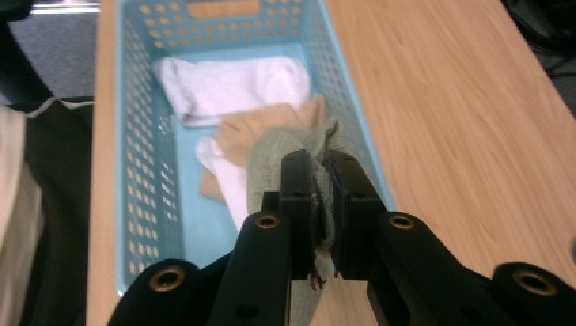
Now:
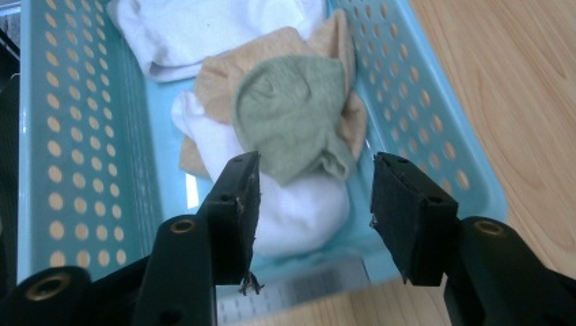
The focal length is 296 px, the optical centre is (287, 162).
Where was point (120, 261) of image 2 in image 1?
[155, 254]
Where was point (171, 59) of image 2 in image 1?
[198, 111]
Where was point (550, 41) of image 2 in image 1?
[450, 133]
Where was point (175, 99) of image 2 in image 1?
[199, 141]
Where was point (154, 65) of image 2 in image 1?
[185, 115]
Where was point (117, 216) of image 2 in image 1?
[154, 223]
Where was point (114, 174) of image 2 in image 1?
[152, 191]
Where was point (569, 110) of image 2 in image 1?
[457, 179]
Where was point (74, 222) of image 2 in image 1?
[137, 223]
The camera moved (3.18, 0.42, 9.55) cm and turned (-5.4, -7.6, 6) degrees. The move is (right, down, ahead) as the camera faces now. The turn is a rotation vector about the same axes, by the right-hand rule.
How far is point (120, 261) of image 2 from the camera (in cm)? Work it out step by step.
In image 1: (155, 254)
Lens distortion: small
Without the rotation = (155, 254) rotated by (5.4, 7.6, -6) degrees = (210, 231)
Shift in x = 210 - 120 = 90 px
Pixels from centre = 210 - 287 = -77 px
Depth = (focal length · move right - pixels from centre · move ahead) / shift = (296 · 3.18 - (-77) · 9.55) / 90 = (941.28 - (-735.35)) / 90 = 1676.63 / 90 = 18.6 cm
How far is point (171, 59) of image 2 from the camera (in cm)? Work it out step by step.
In image 1: (198, 111)
Lens distortion: small
Without the rotation = (198, 111) rotated by (5.4, 7.6, -6) degrees = (232, 91)
Shift in x = 232 - 171 = 61 px
Pixels from centre = 232 - 287 = -55 px
Depth = (focal length · move right - pixels from centre · move ahead) / shift = (296 · 3.18 - (-55) · 9.55) / 61 = (941.28 - (-525.25)) / 61 = 1466.53 / 61 = 24.0 cm
